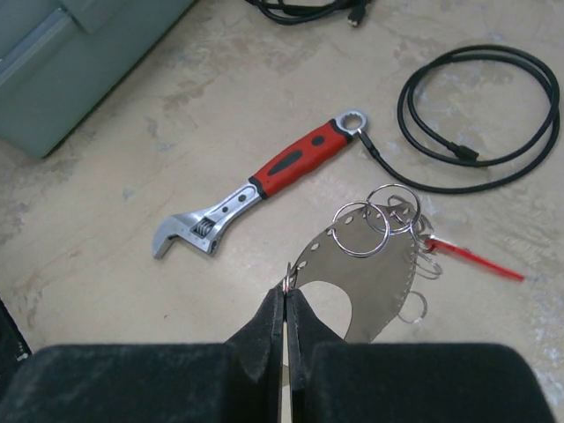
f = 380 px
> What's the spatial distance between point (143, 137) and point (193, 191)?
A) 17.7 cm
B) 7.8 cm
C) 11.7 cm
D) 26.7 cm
C
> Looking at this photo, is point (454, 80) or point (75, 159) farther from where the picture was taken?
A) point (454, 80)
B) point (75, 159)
B
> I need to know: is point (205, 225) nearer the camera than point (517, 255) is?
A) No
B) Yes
A
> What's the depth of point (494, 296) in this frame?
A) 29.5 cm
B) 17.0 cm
A
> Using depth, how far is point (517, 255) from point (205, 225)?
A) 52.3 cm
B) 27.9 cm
B
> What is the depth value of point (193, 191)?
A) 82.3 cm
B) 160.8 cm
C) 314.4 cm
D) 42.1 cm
D
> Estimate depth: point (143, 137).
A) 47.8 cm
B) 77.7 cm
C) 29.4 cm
A
